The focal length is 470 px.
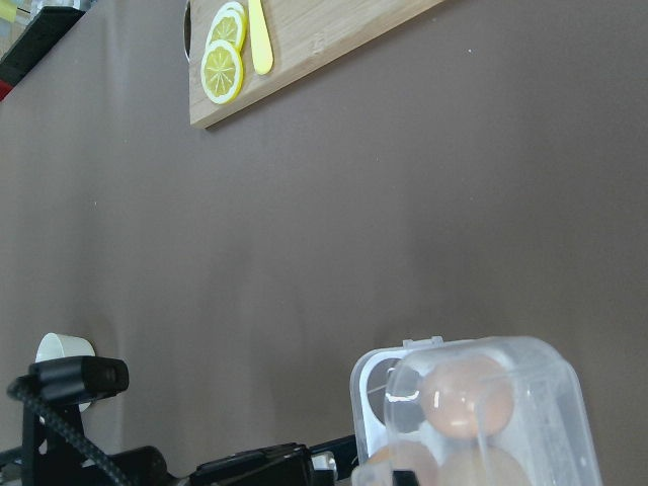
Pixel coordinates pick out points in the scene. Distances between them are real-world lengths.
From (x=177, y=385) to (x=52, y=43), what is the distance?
75.0 centimetres

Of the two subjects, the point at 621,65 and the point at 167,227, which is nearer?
the point at 621,65

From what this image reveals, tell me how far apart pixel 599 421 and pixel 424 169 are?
174 mm

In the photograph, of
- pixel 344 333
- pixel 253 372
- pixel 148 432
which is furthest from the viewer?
pixel 148 432

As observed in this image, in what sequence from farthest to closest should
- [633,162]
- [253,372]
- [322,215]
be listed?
[253,372] → [322,215] → [633,162]

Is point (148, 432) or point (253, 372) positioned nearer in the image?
point (253, 372)

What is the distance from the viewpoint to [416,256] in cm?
31.0

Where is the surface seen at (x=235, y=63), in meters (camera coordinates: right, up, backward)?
(-0.081, 0.161, -0.421)

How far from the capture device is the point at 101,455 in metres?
0.231

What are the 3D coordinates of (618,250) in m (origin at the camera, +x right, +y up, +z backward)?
(0.145, -0.004, -0.232)

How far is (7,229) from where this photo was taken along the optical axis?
0.985 m

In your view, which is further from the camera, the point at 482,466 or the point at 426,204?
the point at 426,204

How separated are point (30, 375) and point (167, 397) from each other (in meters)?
0.268

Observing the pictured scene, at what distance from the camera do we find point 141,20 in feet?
2.066

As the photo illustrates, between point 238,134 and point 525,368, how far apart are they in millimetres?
340

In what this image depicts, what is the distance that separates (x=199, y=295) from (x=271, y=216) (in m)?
0.128

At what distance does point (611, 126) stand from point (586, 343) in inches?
4.41

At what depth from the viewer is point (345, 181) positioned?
0.357 metres

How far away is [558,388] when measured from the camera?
0.729 feet

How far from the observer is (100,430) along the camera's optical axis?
23.60 inches

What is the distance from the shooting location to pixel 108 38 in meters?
0.702

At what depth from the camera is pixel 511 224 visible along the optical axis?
26.9 centimetres

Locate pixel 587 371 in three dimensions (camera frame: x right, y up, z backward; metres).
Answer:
(0.132, -0.065, -0.236)
